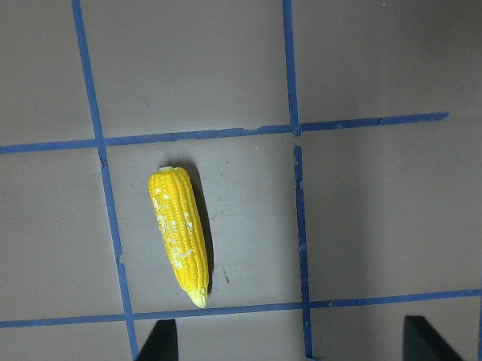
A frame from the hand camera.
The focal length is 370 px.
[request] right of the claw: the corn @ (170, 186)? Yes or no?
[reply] No
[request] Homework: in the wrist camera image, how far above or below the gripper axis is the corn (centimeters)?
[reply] up: 3.6
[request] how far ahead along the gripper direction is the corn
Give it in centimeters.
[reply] 26.2
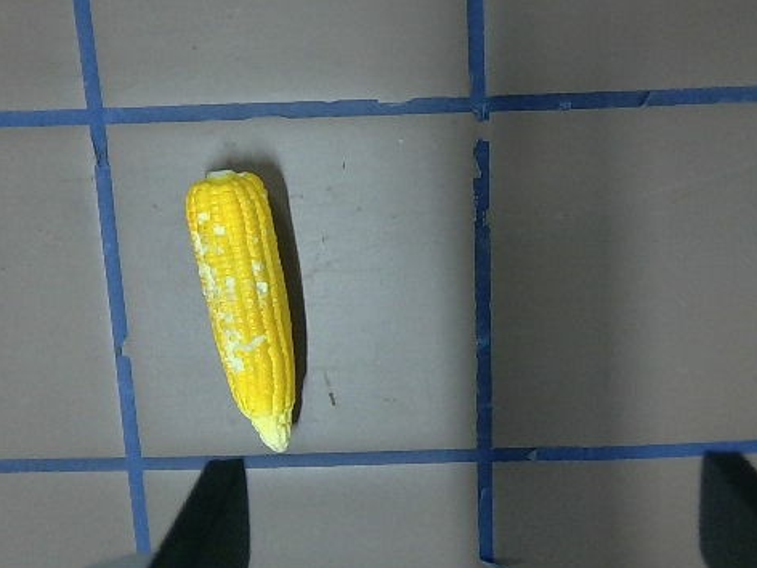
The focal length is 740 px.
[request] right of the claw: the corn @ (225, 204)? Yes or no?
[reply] No
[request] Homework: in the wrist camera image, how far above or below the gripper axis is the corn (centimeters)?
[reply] up: 2.8
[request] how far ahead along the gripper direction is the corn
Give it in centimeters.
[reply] 27.1
